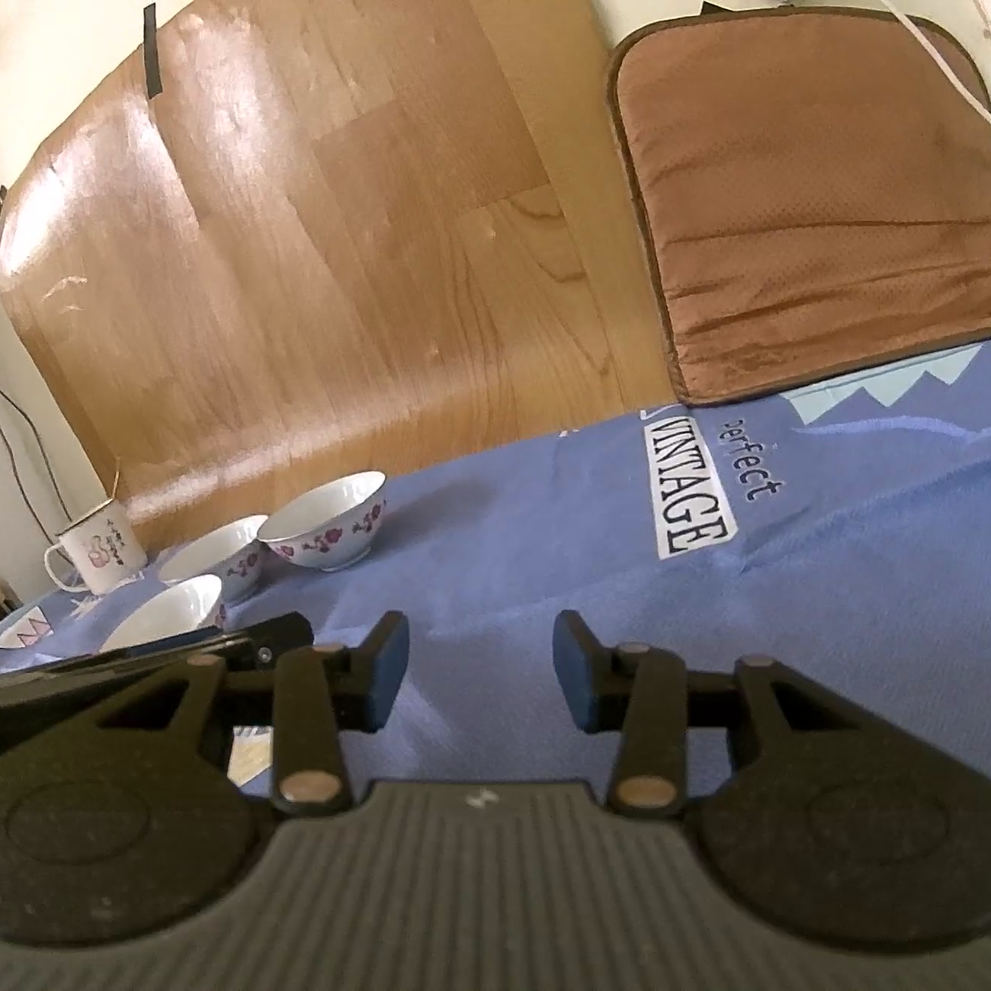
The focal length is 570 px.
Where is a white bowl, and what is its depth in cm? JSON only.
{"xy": [326, 531], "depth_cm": 31.0}
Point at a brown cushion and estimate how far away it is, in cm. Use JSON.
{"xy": [818, 184], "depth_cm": 33.2}
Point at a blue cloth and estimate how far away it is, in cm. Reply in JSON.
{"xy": [919, 559], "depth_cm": 14.6}
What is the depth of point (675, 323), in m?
0.417
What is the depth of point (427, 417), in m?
0.502
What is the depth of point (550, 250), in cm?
42.9
